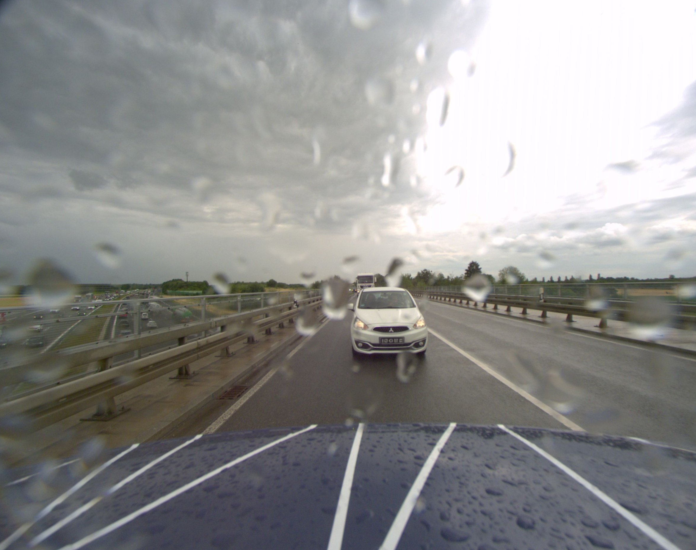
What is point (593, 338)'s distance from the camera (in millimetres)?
7012

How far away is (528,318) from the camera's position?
1106cm

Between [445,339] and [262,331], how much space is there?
5258 mm

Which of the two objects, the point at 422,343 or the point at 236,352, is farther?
the point at 236,352

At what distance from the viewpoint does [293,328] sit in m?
10.3

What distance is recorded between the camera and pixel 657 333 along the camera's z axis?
23.4 ft

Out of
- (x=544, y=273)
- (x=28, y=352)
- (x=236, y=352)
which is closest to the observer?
(x=236, y=352)

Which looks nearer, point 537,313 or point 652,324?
point 652,324

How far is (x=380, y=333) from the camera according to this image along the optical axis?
5.60 meters

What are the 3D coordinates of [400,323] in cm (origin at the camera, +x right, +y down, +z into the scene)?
(114, 105, 576)

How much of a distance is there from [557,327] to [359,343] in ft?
24.4

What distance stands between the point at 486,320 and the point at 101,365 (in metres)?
12.2

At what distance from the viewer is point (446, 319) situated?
12289 millimetres

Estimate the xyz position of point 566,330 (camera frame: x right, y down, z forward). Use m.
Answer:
(6.91, 1.75, 8.11)

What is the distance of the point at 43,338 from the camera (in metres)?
3.59

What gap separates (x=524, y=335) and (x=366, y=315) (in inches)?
206

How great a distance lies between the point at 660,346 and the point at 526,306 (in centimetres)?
524

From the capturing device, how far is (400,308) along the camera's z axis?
700 cm

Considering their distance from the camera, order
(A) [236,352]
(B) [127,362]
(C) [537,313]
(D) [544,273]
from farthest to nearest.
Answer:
1. (C) [537,313]
2. (D) [544,273]
3. (A) [236,352]
4. (B) [127,362]

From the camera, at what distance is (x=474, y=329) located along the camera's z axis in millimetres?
9224

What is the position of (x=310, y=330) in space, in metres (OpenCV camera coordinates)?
(-1.45, 2.18, 10.57)

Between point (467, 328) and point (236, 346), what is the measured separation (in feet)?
25.7

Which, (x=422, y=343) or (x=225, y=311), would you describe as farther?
(x=225, y=311)
